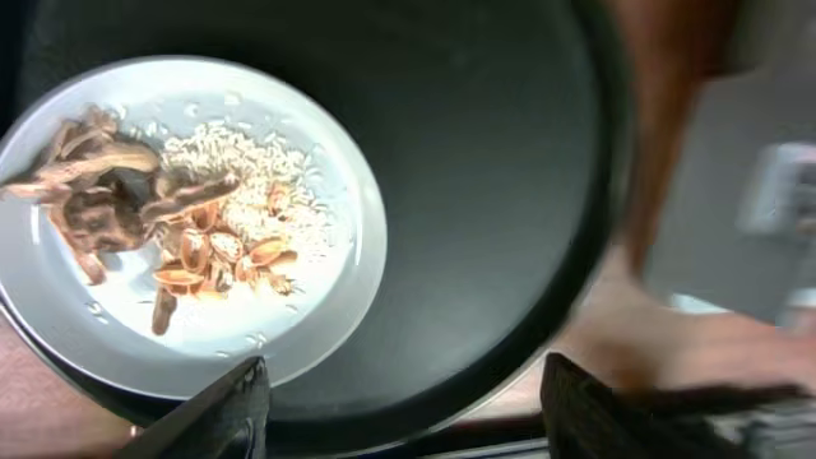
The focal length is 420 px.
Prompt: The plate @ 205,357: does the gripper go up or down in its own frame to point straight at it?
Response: Down

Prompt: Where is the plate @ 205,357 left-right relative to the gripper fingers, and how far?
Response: Left by 12.3 centimeters

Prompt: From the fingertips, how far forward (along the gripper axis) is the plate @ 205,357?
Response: 11.9 centimeters

